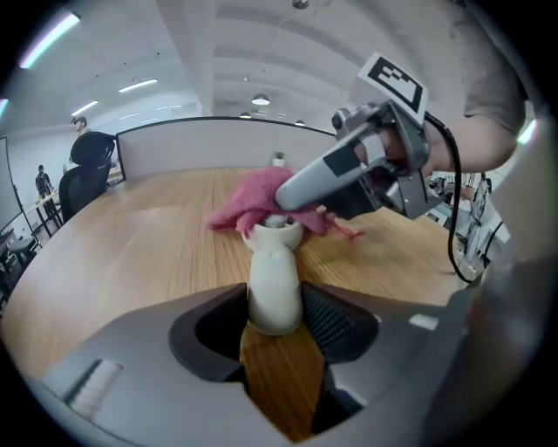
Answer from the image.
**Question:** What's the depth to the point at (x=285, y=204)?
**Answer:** 11.9 cm

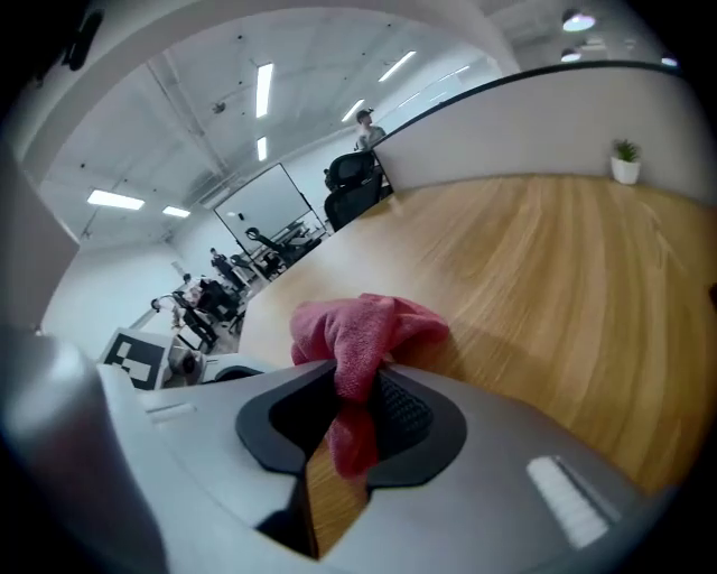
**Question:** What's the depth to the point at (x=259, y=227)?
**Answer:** 224.6 cm

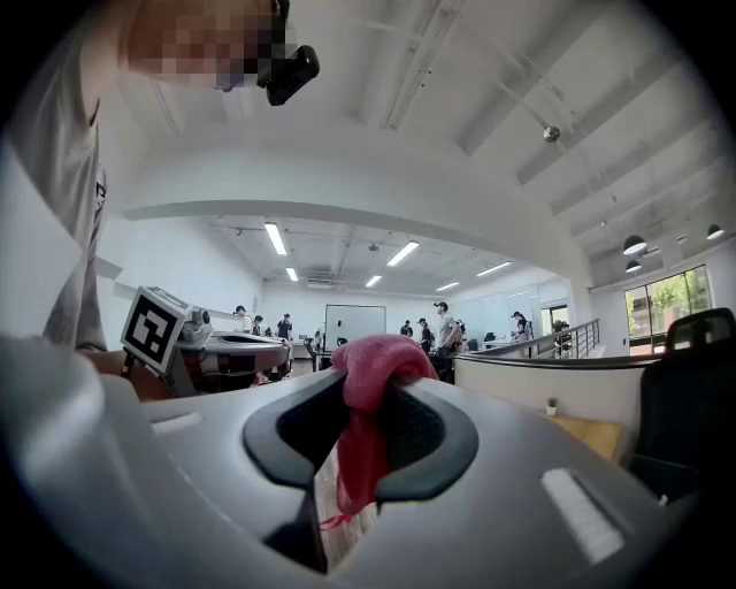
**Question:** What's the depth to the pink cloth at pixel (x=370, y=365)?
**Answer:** 9.3 cm

